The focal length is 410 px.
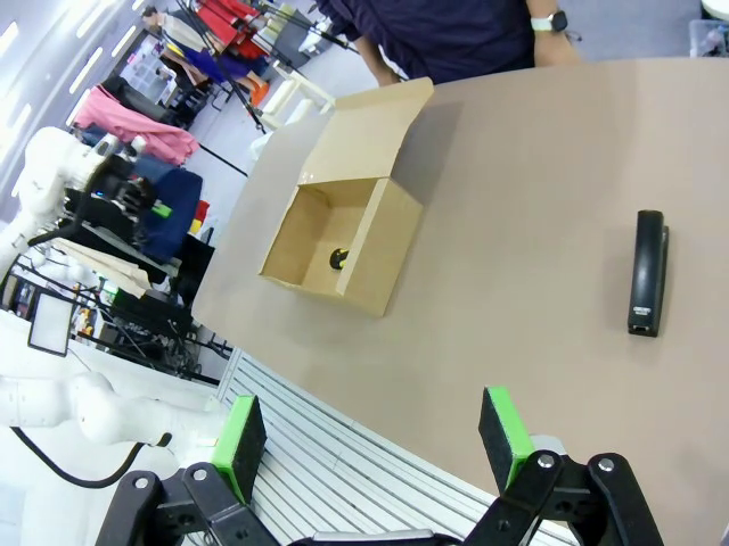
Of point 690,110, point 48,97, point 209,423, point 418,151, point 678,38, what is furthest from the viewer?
point 48,97

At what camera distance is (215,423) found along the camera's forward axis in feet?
3.101

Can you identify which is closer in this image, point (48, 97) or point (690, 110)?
point (690, 110)

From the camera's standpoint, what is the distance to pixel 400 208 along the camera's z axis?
58.4 centimetres

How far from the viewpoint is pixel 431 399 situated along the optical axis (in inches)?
19.13

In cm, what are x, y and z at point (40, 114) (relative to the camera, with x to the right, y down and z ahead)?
(-456.1, -234.7, 413.7)

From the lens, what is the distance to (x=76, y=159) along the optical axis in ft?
2.178

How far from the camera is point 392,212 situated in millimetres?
573

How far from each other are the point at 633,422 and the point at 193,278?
2231 mm

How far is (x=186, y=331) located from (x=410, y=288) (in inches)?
115.57

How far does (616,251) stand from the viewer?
391 mm

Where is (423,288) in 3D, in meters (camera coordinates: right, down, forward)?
(0.079, 0.010, 0.559)

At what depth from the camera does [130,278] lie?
73.19 inches

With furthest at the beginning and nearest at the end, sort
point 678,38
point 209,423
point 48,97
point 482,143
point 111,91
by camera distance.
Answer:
point 48,97 → point 111,91 → point 678,38 → point 209,423 → point 482,143

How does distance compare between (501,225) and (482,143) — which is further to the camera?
(482,143)

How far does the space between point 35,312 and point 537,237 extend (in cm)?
121.3

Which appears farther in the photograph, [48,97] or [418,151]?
[48,97]

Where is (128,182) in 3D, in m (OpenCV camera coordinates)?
(-0.486, -0.203, 0.733)

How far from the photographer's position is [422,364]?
0.516 m

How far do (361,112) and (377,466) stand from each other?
0.622 metres

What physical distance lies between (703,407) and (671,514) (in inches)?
4.06

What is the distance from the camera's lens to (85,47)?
167.82 inches

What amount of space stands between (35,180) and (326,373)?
2.304ft
